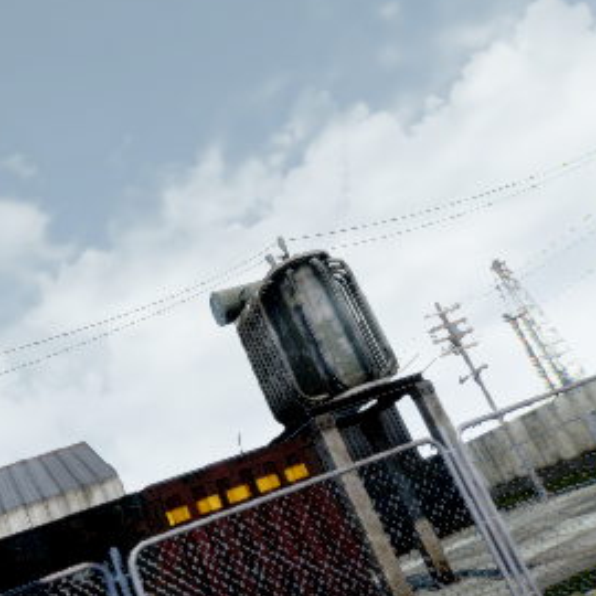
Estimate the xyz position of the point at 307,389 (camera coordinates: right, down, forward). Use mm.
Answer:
(44, 1864, 13872)

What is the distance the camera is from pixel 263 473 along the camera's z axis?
9738 millimetres

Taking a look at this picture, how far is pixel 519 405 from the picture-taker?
8515mm

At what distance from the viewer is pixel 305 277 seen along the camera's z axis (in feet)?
44.9

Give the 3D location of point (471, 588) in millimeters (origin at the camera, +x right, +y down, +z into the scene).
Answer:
(2800, 5041, 12622)

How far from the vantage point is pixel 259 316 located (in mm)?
13693

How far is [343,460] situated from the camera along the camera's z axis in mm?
12086

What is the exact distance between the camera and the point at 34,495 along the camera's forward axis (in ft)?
165

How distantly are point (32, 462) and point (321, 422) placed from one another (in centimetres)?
5444

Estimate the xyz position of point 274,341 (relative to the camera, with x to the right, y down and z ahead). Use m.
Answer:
(-0.57, 0.89, 13.34)

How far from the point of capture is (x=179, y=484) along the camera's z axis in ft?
30.3

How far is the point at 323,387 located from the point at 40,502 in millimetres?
42830

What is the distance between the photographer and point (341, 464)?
12040 mm

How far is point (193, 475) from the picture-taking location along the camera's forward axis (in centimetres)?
936
